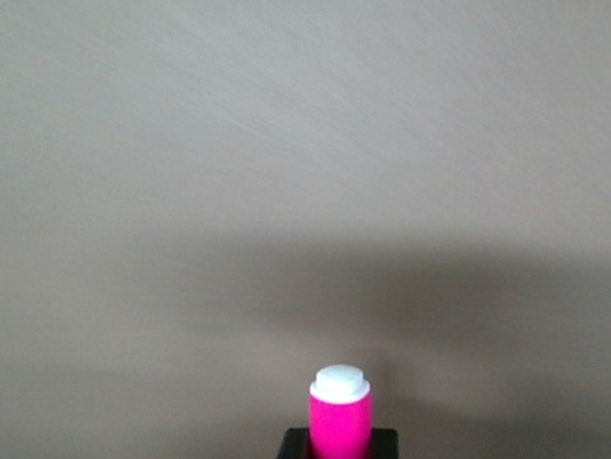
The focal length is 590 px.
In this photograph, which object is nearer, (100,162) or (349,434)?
(349,434)

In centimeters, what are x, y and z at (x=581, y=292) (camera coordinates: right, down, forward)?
(9.4, 2.1, 19.0)

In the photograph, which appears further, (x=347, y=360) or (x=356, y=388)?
(x=347, y=360)

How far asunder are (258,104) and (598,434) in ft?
0.538

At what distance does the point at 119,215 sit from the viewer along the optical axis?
0.208 meters

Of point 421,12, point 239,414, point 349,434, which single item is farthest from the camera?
point 239,414

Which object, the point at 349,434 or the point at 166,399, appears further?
the point at 166,399

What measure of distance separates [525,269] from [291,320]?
82 mm

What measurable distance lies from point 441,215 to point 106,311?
0.396 ft

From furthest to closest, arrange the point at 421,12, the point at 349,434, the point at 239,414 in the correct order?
the point at 239,414
the point at 421,12
the point at 349,434

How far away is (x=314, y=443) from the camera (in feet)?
0.495

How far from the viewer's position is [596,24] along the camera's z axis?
0.590 ft

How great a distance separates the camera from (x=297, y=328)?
0.669 feet

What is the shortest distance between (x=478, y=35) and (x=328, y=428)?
0.426 ft

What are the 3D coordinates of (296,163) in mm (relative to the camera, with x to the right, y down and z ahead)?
(-2, -22, 198)

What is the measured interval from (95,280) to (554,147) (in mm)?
163

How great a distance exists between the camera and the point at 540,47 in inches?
7.21

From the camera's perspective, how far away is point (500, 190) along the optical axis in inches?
7.47

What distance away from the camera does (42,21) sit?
204 millimetres

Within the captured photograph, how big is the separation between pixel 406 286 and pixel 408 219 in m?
0.023

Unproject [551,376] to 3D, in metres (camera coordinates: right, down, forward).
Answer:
(0.086, 0.051, 0.194)

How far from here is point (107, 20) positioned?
0.201m

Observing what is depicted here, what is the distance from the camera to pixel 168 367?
212 mm
